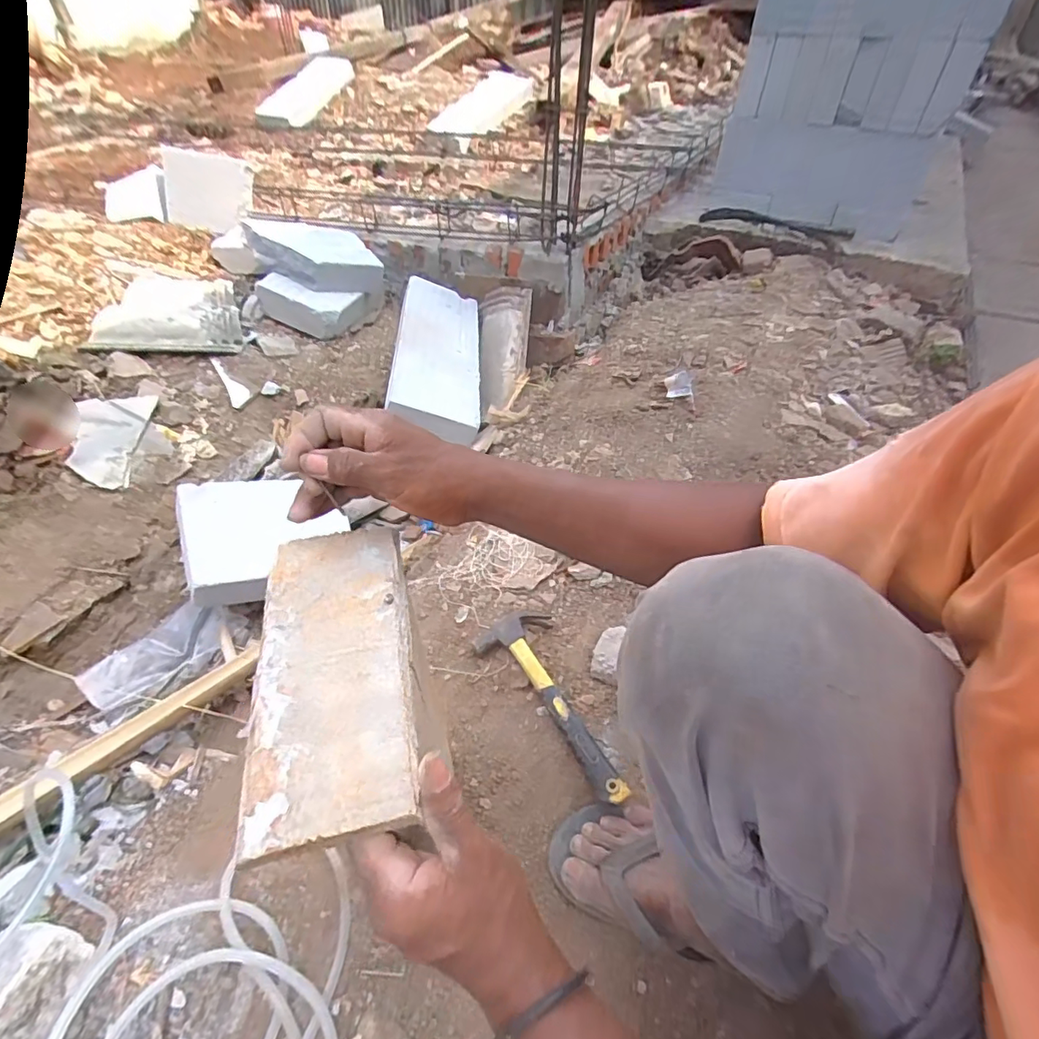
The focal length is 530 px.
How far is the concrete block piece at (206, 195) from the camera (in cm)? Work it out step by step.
Opposite edges: (164, 190), (252, 190)
Actual size: about 25.0 cm
Size in pixels = 252 - 164 = 88 px
Depth = focal length * actual size / size in pixels = 530 * 25.0 / 88 = 150.6 cm
